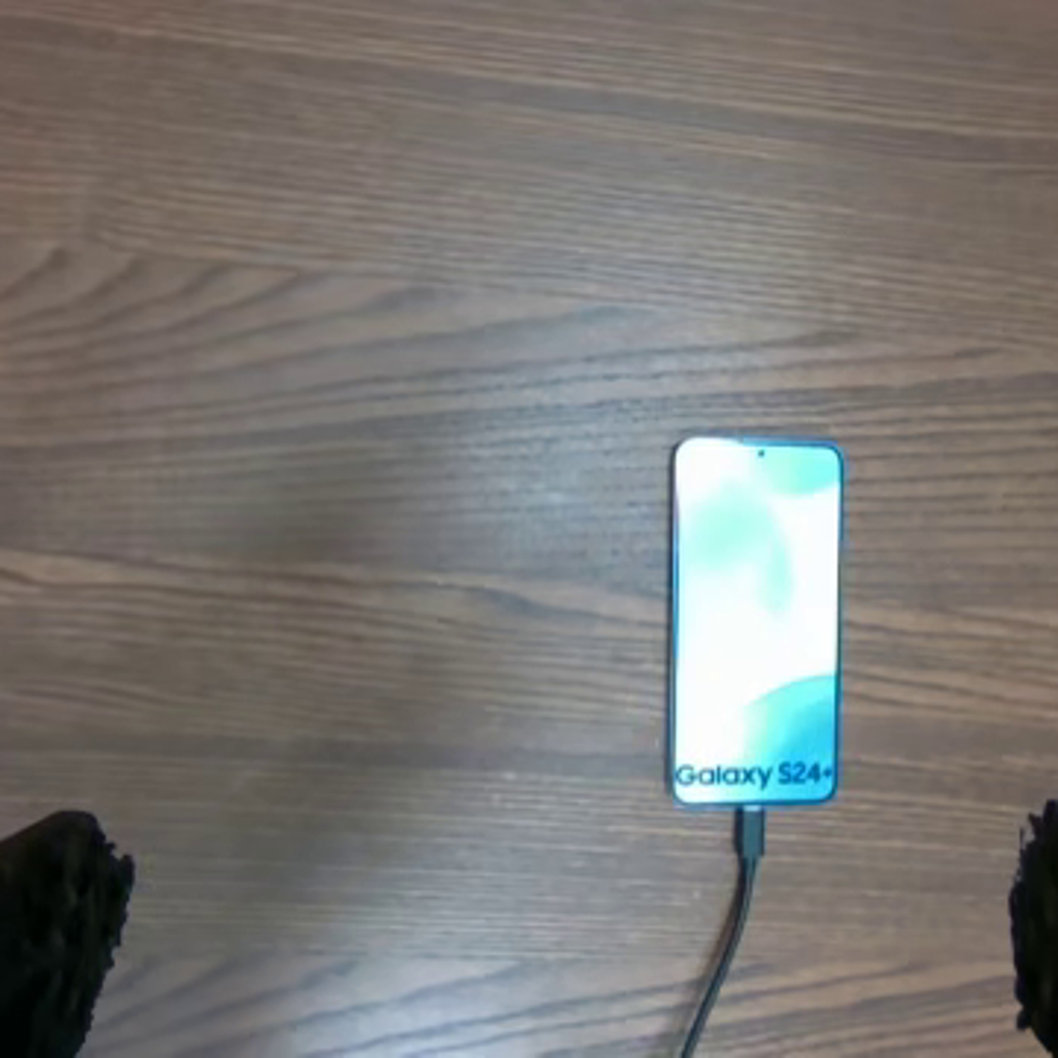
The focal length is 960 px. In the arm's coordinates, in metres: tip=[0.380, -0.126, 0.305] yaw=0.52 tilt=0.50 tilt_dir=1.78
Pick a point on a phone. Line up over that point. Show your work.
Phone: at (750, 483)
Where the gripper would land: (453, 621)
Error right in the picture ≈ 0.126 m
Error up in the picture ≈ 0.061 m
Picture right, in the arm's axes = (cos(yaw), sin(yaw)) = (cos(0.52), sin(0.52)) = (0.868, 0.497)
Picture up, in the arm's axes = (-sin(yaw), cos(yaw)) = (-0.497, 0.868)
Move = error right · picture right + error up · picture up = 0.126 · (0.868, 0.497) + 0.061 · (-0.497, 0.868) = (0.079, 0.116) m
Goal = tip + move = (0.380, -0.126) + (0.079, 0.116) = (0.459, -0.010) m
Length of the move = √(0.079² + 0.116²) = 0.140 m
Lined up before the move (within 0.02 m)? 0.140 ≥ 0.02, so no
